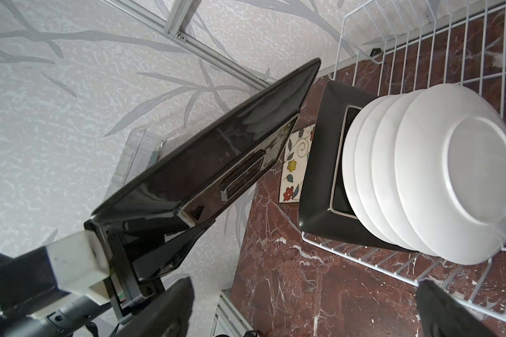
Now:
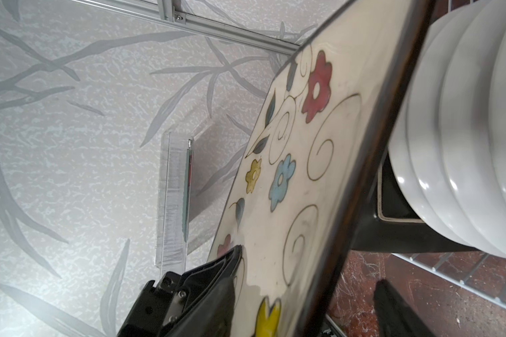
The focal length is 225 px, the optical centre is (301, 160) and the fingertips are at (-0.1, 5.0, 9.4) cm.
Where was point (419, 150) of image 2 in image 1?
[359, 164]
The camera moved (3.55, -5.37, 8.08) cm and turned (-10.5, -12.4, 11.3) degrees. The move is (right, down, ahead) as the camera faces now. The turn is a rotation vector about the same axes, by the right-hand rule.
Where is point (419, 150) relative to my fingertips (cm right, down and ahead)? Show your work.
In image 1: (359, 164)
Lens distortion: small
Without the rotation = (359, 164) rotated by (10.5, 12.4, -11.3) degrees = (412, 103)
Shift in y = 103 - 150 = -47 px
Pixels from centre = 103 - 160 = -57 px
Depth = (focal length * move down - pixels from centre * move ahead) / shift = (225 * (-5.37) - (-57) * 8.08) / (-47) = (-1208.25 - (-460.56)) / (-47) = -747.69 / (-47) = 15.9 cm
Right of the camera = (x - centre x) * depth / focal length = (419 - 301) * 15.9 / 225 = 8.3 cm
Down from the camera = (y - centre y) * depth / focal length = (150 - 160) * 15.9 / 225 = -0.7 cm
Offset = (right, down, depth) - fingertips = (8.3, -0.7, 15.9) - (-0.1, 5.0, 9.4) = (8.4, -5.7, 6.5) cm
Would closing now pinch that exact spot? no
